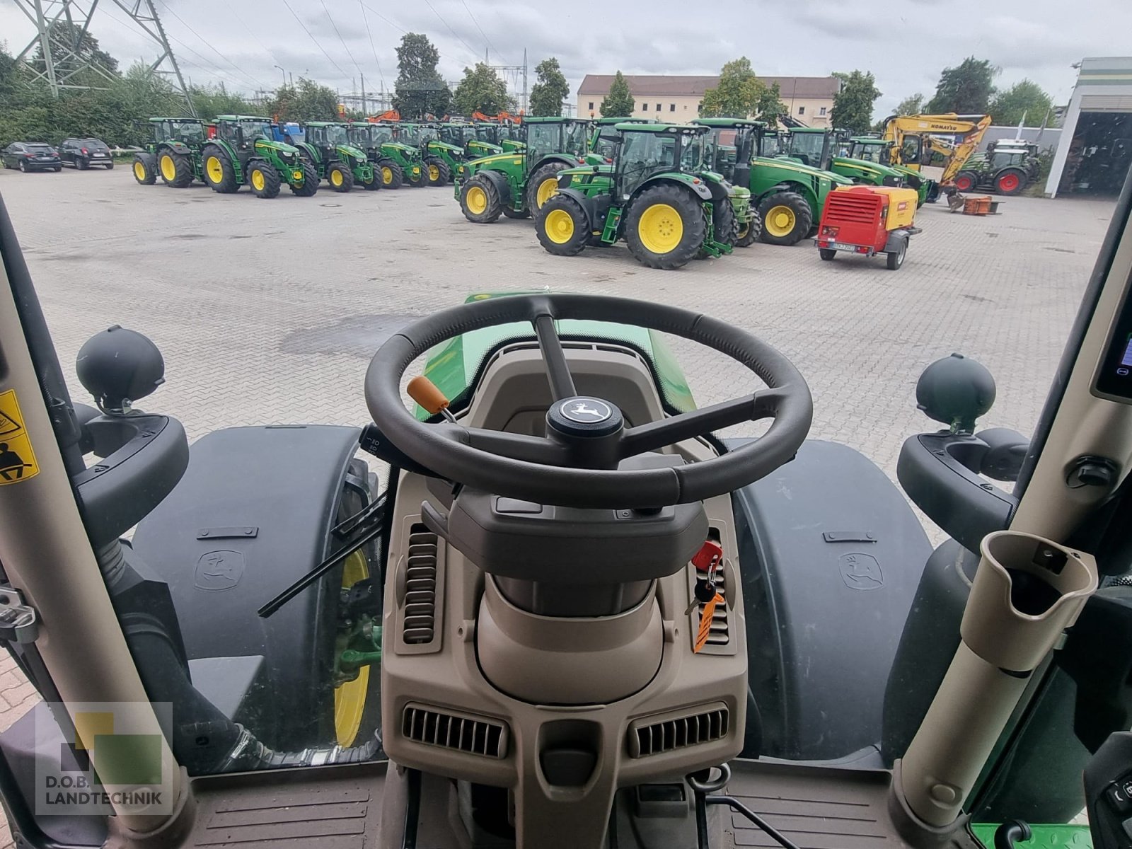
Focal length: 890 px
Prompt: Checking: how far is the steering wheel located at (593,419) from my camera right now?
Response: About 73.0 cm

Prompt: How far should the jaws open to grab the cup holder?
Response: About 9.7 cm

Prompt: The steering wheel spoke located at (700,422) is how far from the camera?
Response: About 78.6 cm

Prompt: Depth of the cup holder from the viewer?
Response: About 84.1 cm

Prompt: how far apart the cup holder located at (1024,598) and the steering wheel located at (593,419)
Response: About 45.6 cm

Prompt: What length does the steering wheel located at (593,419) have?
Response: About 36.3 cm

